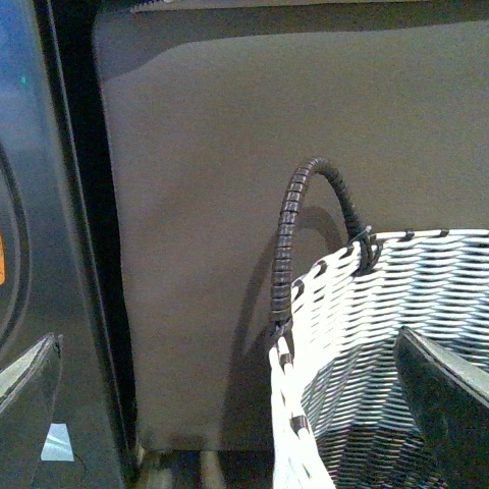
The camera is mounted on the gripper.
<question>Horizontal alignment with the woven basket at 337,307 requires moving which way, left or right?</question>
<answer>right</answer>
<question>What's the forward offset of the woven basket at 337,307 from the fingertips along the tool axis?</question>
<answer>roughly 0.192m</answer>
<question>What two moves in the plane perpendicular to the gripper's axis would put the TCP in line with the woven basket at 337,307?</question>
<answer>0.119m right, 0.141m down</answer>
